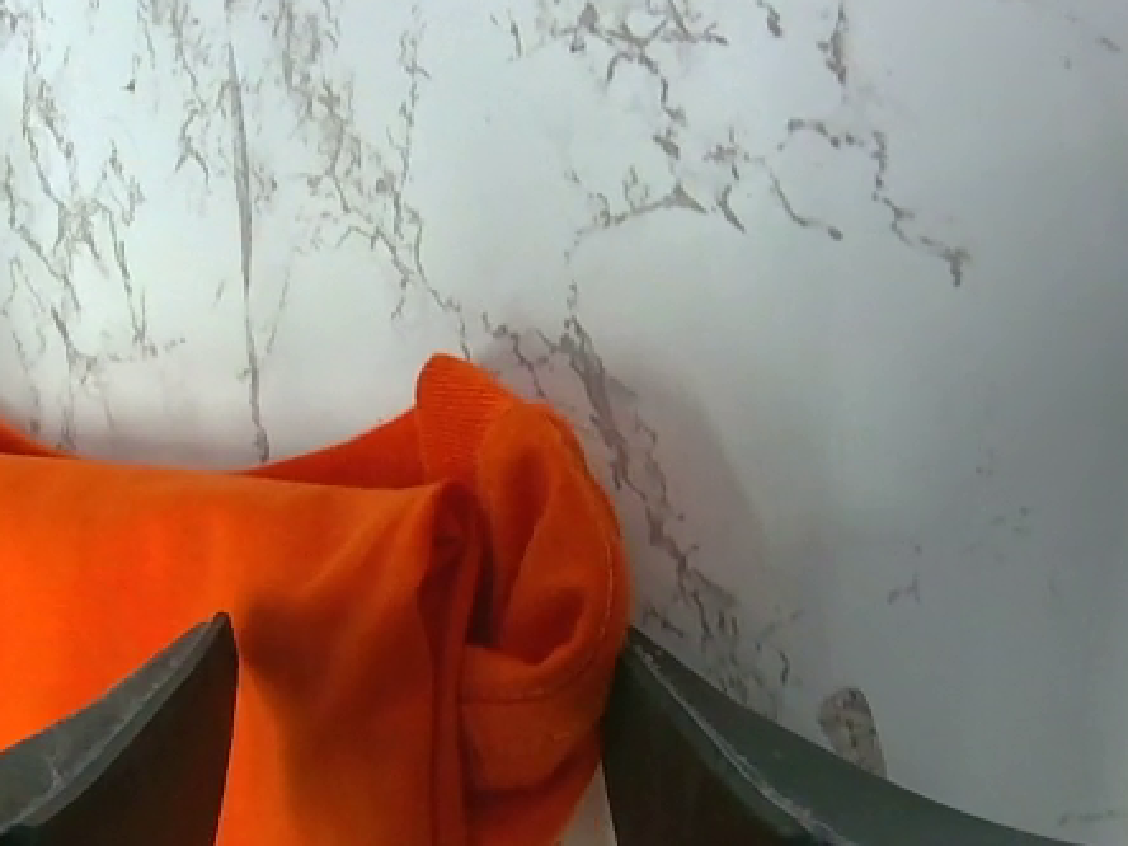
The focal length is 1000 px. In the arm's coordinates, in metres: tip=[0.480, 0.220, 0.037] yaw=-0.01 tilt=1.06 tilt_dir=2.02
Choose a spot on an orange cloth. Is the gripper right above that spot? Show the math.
Orange cloth: pixel (417, 580)
Going straight down, the gripper lands at: (414, 646)
Offset right in the picture ≈ 0.010 m
Offset up in the picture ≈ 0.011 m
Picture right, in the arm's axes = (cos(yaw), sin(yaw)) = (cos(-0.01), sin(-0.01)) = (1.000, -0.010)
Picture up, in the arm's axes = (-sin(yaw), cos(yaw)) = (0.010, 1.000)
Move = offset right × picture right + offset up × picture up = 0.010 × (1.000, -0.010) + 0.011 × (0.010, 1.000) = (0.010, 0.011) m
New position = tip + move = (0.480, 0.220) + (0.010, 0.011) = (0.490, 0.231) m
Length of the move = √(0.010² + 0.011²) = 0.015 m
Lined up (within 0.02 m)? 0.015 < 0.02, so yes
